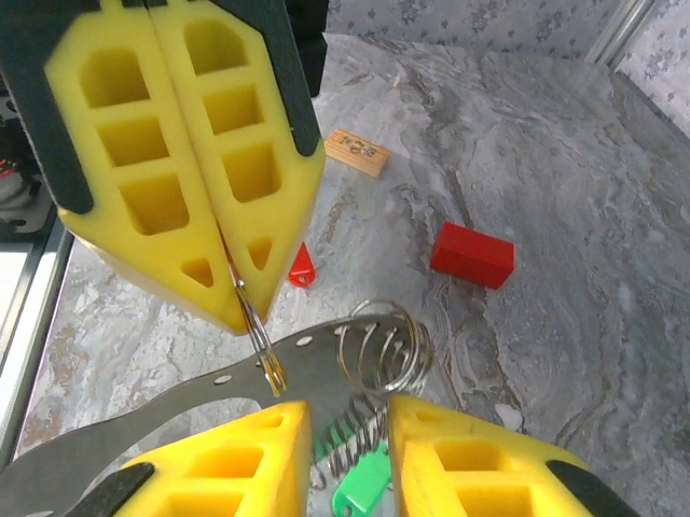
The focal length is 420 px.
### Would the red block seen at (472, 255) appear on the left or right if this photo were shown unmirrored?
right

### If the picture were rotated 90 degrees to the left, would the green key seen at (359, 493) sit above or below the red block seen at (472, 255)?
below

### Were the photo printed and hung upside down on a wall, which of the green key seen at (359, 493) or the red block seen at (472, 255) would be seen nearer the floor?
the red block

